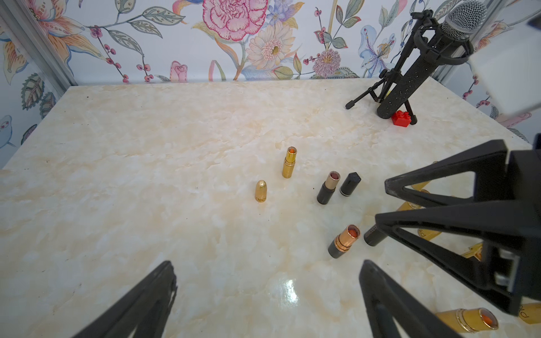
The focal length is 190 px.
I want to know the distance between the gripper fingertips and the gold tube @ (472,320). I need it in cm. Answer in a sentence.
The distance separating the gold tube @ (472,320) from the fingertips is 24.8 cm.
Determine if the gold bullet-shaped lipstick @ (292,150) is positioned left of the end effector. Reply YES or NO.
NO
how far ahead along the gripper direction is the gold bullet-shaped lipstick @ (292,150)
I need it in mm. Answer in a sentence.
Along where the gripper points, the separation between its tips and the gold bullet-shaped lipstick @ (292,150) is 226 mm.
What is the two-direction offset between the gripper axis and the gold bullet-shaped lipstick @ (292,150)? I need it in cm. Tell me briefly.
It's 4.0 cm to the right and 3.4 cm down.
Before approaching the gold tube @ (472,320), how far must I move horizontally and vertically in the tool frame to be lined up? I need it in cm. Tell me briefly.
It's 20.7 cm to the right and 13.1 cm down.
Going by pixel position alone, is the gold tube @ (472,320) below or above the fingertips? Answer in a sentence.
The gold tube @ (472,320) appears below the fingertips in the 2D image.
